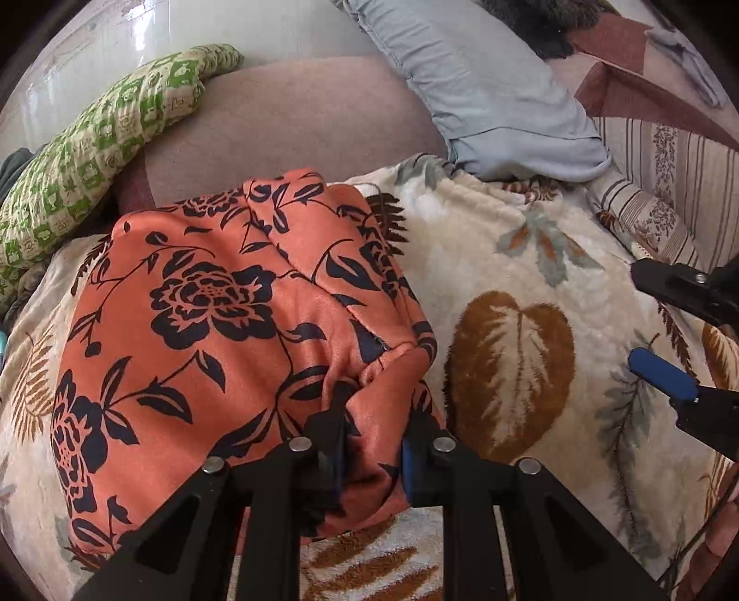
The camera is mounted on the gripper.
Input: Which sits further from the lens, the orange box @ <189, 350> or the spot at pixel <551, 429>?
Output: No orange box visible.
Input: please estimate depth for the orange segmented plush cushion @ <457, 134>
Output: Not in this picture.
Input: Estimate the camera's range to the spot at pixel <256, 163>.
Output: Approximately 32.6 cm.
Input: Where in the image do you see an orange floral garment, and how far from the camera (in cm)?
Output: <208, 323>, 11.8 cm
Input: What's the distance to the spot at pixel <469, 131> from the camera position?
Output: Approximately 27.4 cm.
